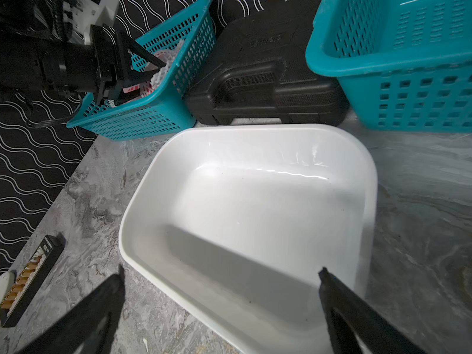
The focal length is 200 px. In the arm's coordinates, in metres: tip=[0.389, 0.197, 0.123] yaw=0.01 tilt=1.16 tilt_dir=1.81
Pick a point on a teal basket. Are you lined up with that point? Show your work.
Teal basket: pixel (419, 59)
Going straight down, the gripper lands at: (284, 307)
Error right in the picture: about 0.119 m
Error up in the picture: about 0.095 m
Picture right, in the arm's axes = (cos(yaw), sin(yaw)) = (cos(0.01), sin(0.01)) = (1.000, 0.010)
Picture up, in the arm's axes = (-sin(yaw), cos(yaw)) = (-0.010, 1.000)
Move = error right * picture right + error up * picture up = 0.119 * (1.000, 0.010) + 0.095 * (-0.010, 1.000) = (0.118, 0.096) m
Goal = tip + move = (0.389, 0.197) + (0.118, 0.096) = (0.507, 0.293) m
Length of the move = sqrt(0.118^2 + 0.096^2) = 0.152 m
Lined up (within 0.02 m)? 0.152 >= 0.02, so no
